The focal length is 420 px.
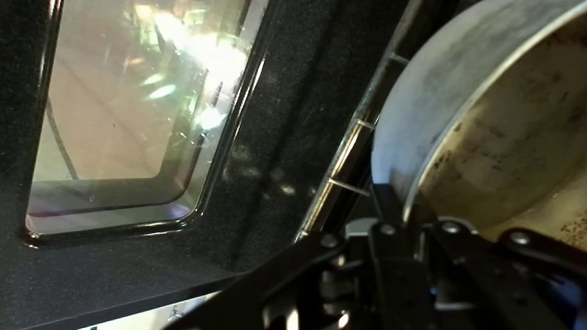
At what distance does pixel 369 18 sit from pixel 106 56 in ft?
0.721

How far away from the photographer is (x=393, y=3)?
1.256 feet

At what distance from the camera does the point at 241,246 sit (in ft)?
1.496

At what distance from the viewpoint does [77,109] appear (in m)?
0.315

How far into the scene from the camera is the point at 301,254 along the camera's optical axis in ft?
0.373

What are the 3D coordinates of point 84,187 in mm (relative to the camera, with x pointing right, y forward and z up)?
(-174, 365, -19)

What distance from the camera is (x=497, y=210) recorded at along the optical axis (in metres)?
0.229

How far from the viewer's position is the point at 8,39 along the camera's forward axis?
0.744 feet

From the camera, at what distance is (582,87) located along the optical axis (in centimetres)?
19.5

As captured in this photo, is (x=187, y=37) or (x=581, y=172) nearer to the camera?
(x=581, y=172)

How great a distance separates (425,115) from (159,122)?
28.7cm

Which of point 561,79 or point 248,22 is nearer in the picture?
point 561,79

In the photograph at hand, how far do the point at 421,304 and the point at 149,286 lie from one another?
363mm

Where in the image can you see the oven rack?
(344,153)

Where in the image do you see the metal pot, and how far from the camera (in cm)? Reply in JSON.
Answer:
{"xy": [525, 117], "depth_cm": 20.6}

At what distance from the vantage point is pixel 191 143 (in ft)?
1.274

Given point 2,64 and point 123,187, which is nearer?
point 2,64

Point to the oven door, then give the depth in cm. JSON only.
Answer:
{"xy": [231, 180], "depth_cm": 39.0}

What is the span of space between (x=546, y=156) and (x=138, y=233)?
30.8 cm

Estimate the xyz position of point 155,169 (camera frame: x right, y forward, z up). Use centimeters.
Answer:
(-12.6, 39.8, -0.4)
